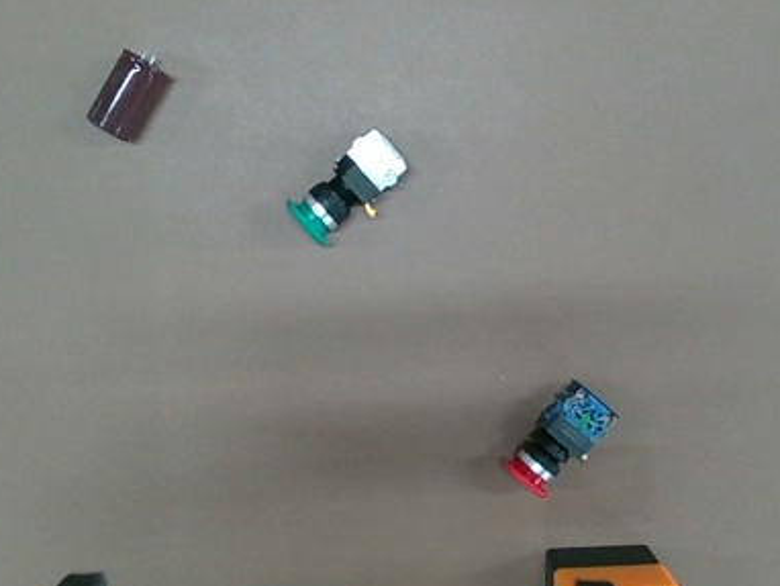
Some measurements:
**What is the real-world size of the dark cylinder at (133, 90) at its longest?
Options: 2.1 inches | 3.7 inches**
2.1 inches

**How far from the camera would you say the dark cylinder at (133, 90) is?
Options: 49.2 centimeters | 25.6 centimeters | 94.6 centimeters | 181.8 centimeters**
49.2 centimeters

